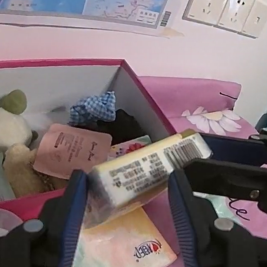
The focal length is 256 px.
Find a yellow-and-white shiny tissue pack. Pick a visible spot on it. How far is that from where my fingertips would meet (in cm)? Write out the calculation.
Where the fingertips would meet: at (126, 180), depth ≈ 13.1 cm
Yellow-and-white shiny tissue pack: at (137, 173), depth ≈ 11.9 cm
Forward = object depth - fingertip depth = 11.9 - 13.1 = -1.2 cm
Right of the fingertips ≈ 0.5 cm
Down from the fingertips ≈ -0.7 cm
Straight-line distance = √(forward² + right² + down²) = √((-1.2)² + 0.5² + (-0.7)²) = 1.5 cm
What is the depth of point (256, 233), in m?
0.316
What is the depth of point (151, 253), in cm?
20.4
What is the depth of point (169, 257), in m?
0.209
